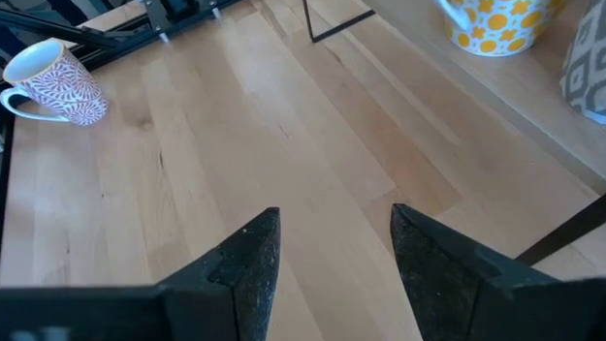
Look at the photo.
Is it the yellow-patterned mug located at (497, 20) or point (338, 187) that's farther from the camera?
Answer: point (338, 187)
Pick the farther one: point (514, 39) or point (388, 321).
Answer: point (388, 321)
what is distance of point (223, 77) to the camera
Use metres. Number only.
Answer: 0.496
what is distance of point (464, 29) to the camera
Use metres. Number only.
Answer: 0.210
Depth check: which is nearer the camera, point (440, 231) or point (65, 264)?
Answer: point (440, 231)
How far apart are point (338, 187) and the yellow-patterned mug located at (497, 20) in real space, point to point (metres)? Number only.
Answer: 0.215
